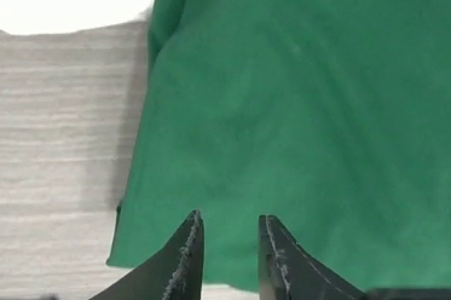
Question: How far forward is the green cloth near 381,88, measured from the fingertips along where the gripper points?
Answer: 4.3 in

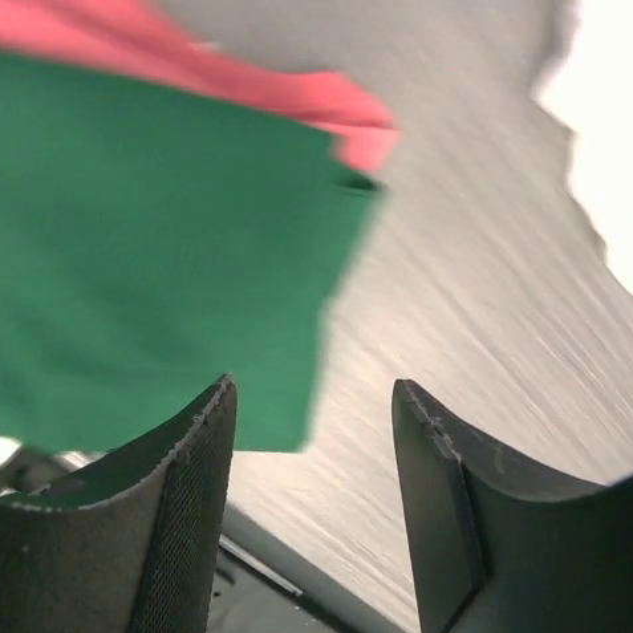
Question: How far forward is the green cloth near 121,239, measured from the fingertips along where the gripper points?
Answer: 5.7 in

